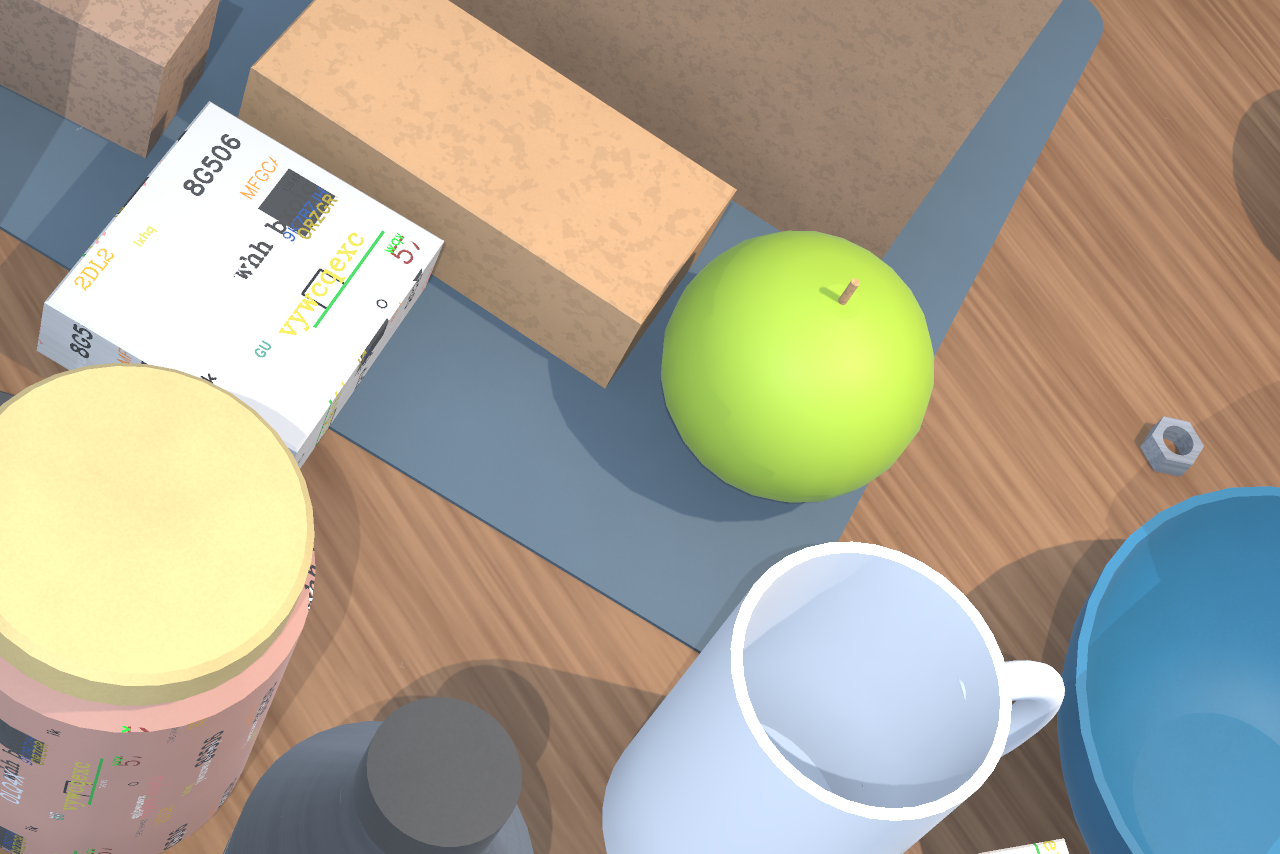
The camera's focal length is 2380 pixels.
**Which object lies further away from the lens, the jar seen at (139, 603) or the nut seen at (1179, 438)?**
the nut

**Is the box seen at (493, 168) less than 200 cm out from the lens?**
yes

**Is point (43, 655) more in the foreground than the mug seen at (837, 706)?**
yes

**From where this photo was taken, how far away is point (1230, 802), in centimetres?**
~70.7 cm

**How far off is point (114, 294) from whoever took this picture, in centimetres?**
~65.1 cm

